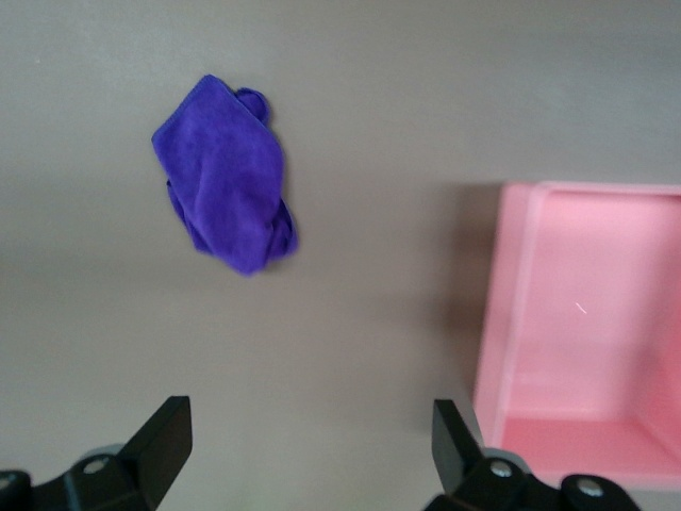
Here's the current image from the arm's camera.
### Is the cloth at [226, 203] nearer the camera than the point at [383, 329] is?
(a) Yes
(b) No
a

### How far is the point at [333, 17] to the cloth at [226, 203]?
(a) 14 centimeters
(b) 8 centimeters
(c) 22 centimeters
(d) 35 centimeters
c

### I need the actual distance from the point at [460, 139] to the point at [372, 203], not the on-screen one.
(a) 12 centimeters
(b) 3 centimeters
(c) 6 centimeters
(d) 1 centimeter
a

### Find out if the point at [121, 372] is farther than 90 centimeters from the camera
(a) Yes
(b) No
b

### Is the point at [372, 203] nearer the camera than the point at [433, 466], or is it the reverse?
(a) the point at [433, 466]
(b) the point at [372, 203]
b

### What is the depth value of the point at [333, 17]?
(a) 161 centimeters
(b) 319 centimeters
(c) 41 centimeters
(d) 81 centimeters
c

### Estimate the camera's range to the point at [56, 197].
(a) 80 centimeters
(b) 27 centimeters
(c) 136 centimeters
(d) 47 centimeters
d

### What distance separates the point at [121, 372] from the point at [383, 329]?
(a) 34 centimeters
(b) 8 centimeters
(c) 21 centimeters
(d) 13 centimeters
a

